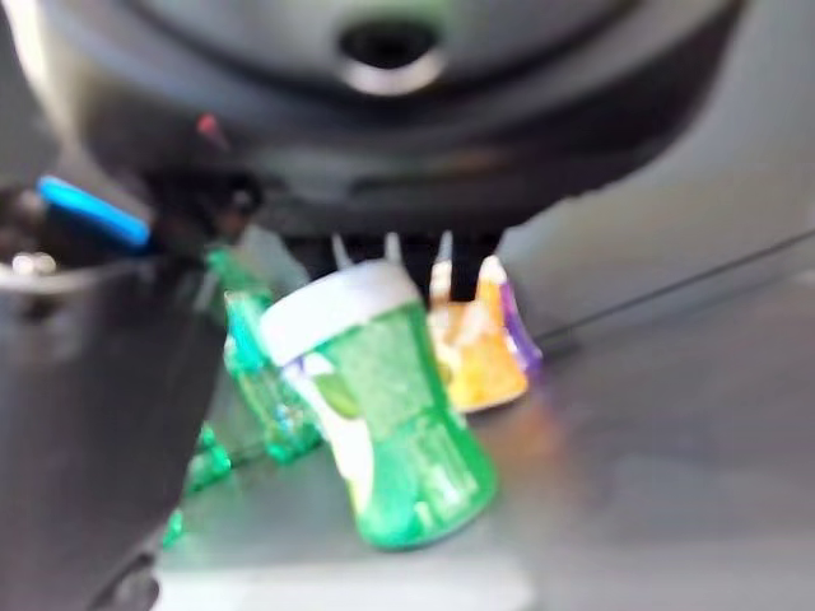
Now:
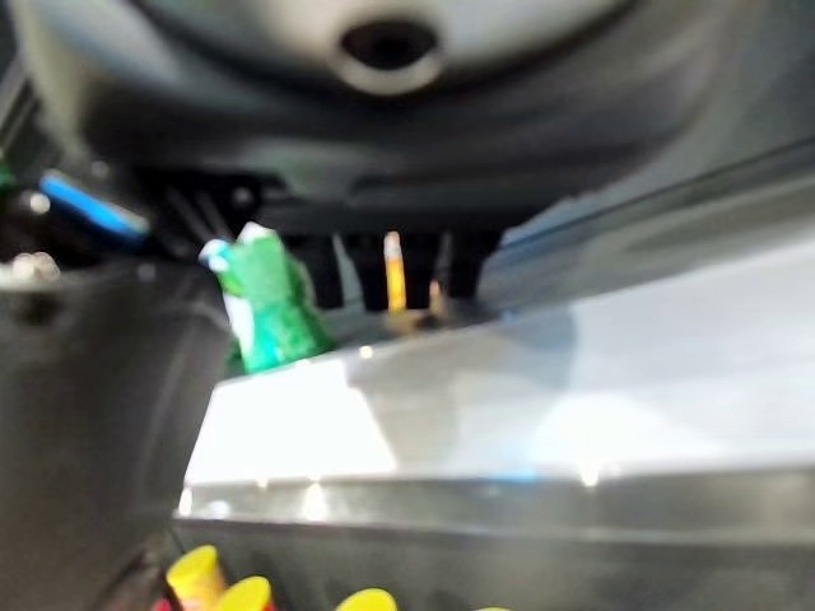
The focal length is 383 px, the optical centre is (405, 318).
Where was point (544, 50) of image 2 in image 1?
on the gripper
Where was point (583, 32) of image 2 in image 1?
on the gripper
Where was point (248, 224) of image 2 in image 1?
on the gripper
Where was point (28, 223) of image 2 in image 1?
on the gripper
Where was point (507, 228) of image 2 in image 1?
on the gripper
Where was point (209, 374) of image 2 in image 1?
on the gripper
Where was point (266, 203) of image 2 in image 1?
on the gripper
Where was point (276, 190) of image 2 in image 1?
on the gripper
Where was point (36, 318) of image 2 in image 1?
on the gripper
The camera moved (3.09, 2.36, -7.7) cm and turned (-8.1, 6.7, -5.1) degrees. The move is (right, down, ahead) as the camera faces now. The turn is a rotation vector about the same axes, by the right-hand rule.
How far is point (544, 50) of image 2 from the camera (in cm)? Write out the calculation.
Same point in image 1: it moves with the camera, so can't triangulate
Estimated depth ~ 4.2 cm
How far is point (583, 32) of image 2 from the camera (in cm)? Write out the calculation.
Same point in image 1: it moves with the camera, so can't triangulate
Estimated depth ~ 4.1 cm
